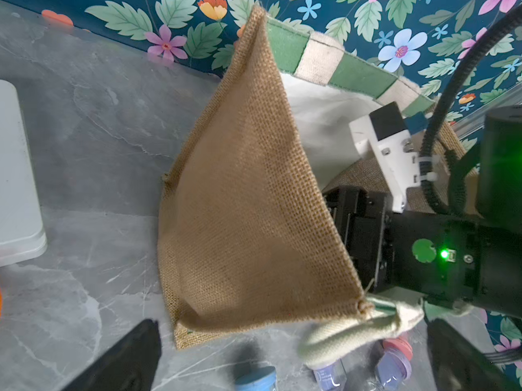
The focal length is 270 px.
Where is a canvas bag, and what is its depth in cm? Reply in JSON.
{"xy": [255, 263], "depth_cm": 16.5}
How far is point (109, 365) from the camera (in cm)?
7.1
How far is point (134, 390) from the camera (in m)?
0.080
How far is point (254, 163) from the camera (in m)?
0.163
